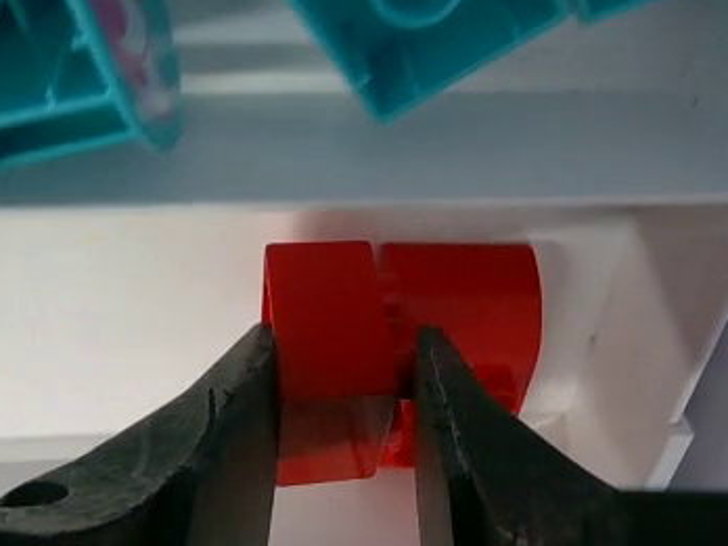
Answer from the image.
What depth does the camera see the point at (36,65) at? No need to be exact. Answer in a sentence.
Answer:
Measured from the camera, the point at (36,65) is 9 centimetres away.
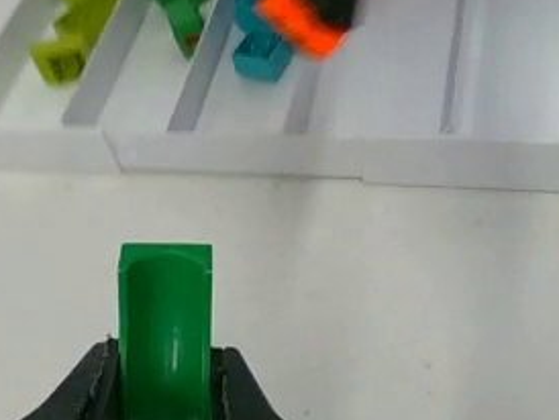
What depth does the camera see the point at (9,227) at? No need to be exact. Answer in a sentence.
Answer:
Measured from the camera, the point at (9,227) is 55 centimetres away.
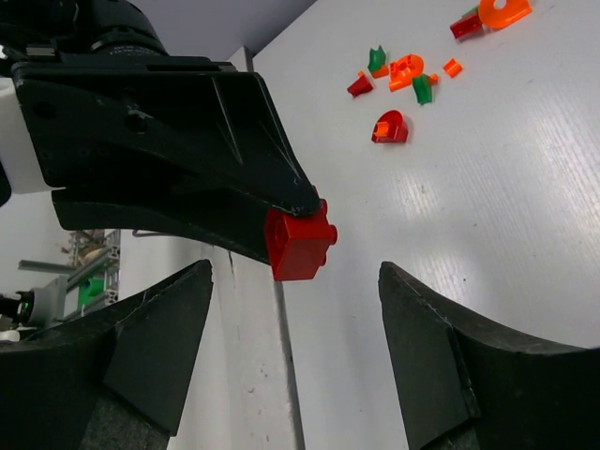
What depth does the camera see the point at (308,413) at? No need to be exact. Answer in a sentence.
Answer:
Measured from the camera, the point at (308,413) is 47 centimetres away.
